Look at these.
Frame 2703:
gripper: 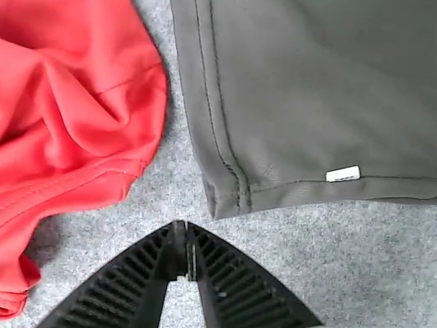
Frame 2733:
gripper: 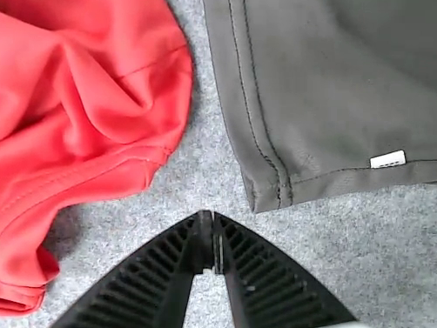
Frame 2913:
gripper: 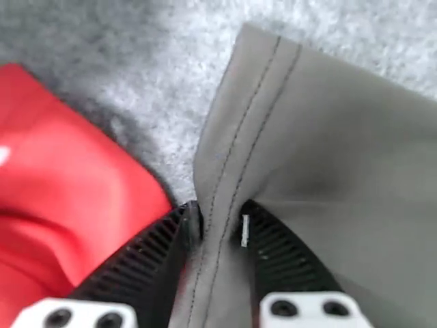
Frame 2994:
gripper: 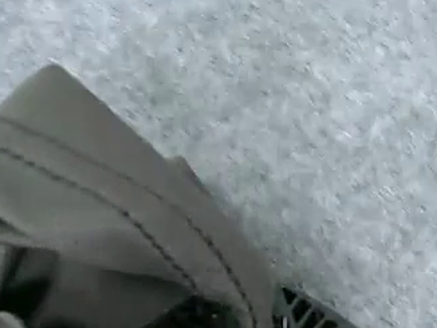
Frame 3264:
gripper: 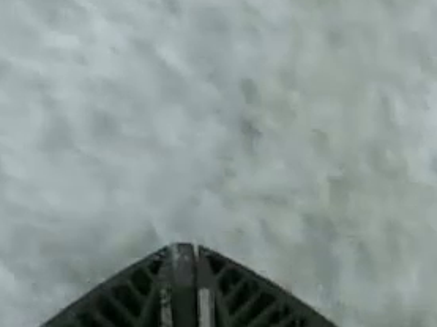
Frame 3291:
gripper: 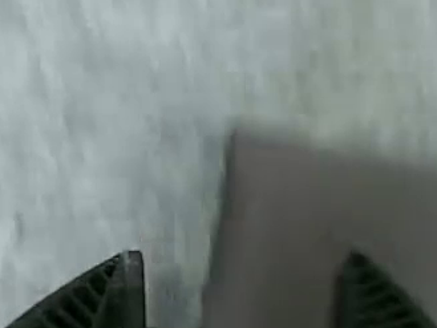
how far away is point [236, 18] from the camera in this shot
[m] 0.148
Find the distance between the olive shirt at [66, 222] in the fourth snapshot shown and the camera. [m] 0.120
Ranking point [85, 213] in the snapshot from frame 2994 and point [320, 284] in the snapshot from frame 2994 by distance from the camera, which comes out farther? point [320, 284] in the snapshot from frame 2994
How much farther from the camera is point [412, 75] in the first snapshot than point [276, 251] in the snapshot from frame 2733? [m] 0.095
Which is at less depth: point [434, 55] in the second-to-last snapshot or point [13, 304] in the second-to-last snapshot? point [13, 304] in the second-to-last snapshot
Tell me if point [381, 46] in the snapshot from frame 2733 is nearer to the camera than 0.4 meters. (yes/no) yes
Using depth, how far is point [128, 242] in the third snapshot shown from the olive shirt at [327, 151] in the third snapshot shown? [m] 0.076
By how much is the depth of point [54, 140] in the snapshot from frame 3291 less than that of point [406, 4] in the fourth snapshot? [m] 0.118
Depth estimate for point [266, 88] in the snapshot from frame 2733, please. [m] 0.201
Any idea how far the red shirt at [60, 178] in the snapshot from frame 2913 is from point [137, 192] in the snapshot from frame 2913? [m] 0.025
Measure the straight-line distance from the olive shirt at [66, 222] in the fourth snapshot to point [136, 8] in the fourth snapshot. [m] 0.143
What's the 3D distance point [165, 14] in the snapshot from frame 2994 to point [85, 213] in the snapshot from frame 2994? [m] 0.142
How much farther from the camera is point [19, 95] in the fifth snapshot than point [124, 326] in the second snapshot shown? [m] 0.048
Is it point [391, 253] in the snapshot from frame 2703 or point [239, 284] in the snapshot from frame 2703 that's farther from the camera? point [391, 253] in the snapshot from frame 2703
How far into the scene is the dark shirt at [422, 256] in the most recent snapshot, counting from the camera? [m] 0.156
